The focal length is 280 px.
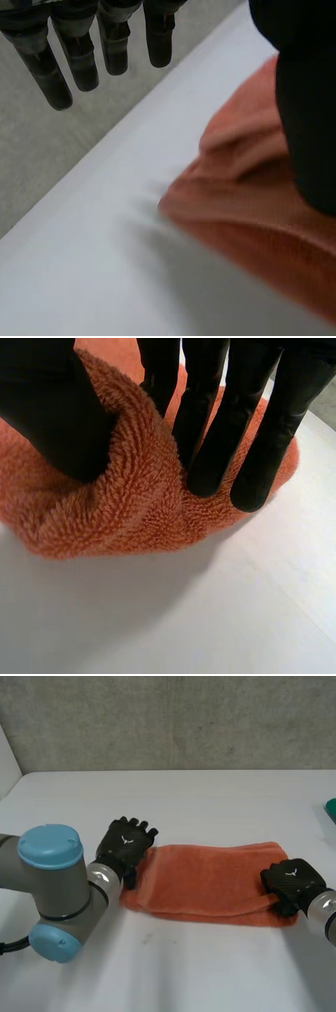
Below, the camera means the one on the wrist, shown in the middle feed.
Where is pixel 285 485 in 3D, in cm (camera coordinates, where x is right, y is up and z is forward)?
(10.6, 1.8, 24.9)

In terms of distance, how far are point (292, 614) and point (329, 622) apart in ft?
0.10

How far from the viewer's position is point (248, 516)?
183 mm

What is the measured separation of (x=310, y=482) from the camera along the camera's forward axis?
0.29 m

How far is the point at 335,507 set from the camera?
0.27 metres

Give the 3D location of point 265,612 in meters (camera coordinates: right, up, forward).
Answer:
(0.049, -0.054, 0.139)

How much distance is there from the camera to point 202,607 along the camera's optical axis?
0.409 ft

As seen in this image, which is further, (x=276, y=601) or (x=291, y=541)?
(x=291, y=541)

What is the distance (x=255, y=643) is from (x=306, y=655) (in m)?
0.03

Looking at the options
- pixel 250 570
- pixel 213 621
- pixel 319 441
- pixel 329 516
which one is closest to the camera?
pixel 213 621

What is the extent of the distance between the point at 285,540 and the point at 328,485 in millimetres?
157

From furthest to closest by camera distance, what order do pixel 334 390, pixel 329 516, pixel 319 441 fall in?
pixel 334 390, pixel 319 441, pixel 329 516

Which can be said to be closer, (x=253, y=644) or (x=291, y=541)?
(x=253, y=644)

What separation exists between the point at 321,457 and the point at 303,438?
3.7 cm

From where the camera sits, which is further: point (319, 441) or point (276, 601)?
point (319, 441)

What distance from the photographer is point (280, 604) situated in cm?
14.8

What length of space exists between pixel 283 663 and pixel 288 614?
0.03 meters

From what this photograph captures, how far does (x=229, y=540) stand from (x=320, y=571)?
0.08 m

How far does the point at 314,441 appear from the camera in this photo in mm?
412

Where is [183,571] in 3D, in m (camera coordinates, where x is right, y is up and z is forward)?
(0.007, -0.031, 0.130)

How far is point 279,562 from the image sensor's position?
0.17m

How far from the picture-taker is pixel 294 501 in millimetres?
237

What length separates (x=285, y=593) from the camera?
156 mm
